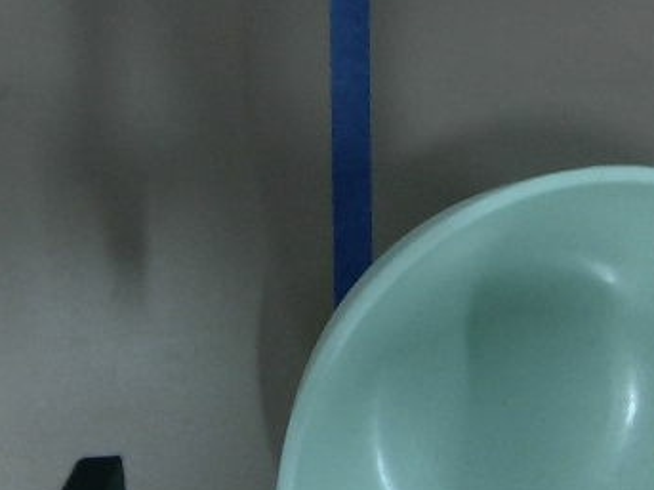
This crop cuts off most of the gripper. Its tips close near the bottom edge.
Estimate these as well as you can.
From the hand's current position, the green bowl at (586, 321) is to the right.
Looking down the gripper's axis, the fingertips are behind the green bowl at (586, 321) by 0.060 m.
